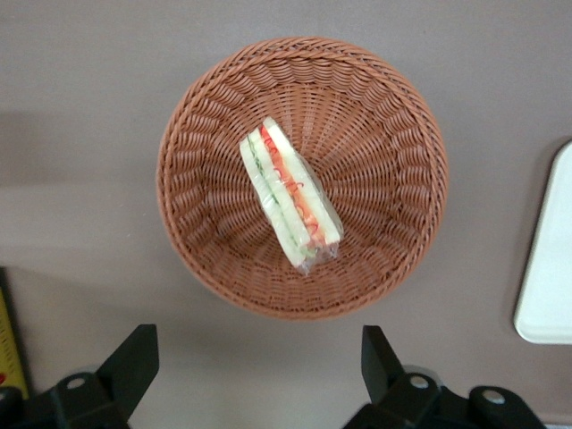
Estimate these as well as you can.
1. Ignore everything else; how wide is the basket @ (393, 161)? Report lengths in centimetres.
Probably around 28.8 centimetres.
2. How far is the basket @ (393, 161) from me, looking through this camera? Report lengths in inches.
Estimated at 14.8 inches.
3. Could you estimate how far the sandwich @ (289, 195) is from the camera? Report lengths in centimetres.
Approximately 31.1 centimetres.
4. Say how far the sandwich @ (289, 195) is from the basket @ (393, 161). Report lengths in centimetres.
I'd say 13.8 centimetres.
